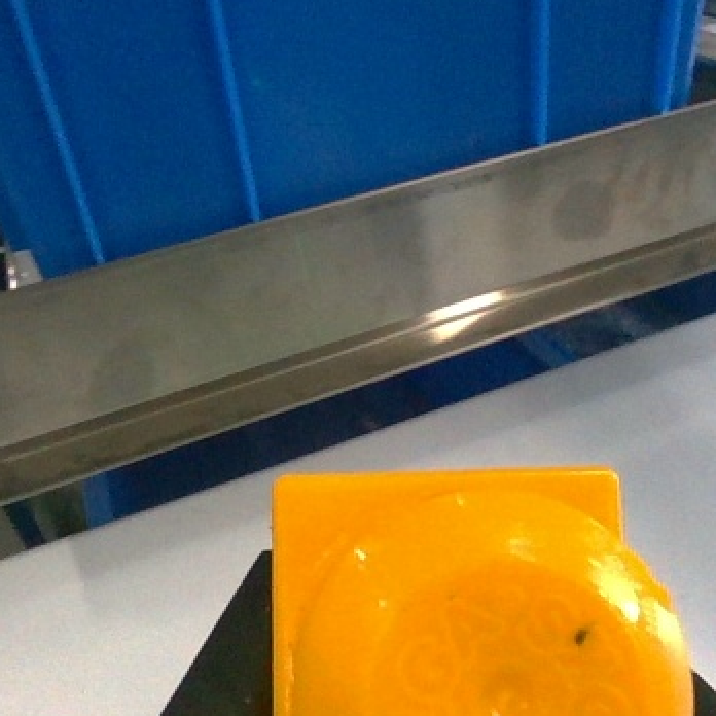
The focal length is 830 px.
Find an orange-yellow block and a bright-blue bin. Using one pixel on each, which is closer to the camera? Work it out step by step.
Orange-yellow block: pixel (476, 679), depth ≈ 6.3 cm
Bright-blue bin: pixel (280, 33), depth ≈ 30.7 cm
Compare the depths: 6.3 < 30.7
Closer to the camera: orange-yellow block
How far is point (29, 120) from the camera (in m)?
0.29
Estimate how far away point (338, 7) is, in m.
0.31
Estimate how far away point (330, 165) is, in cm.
34.4
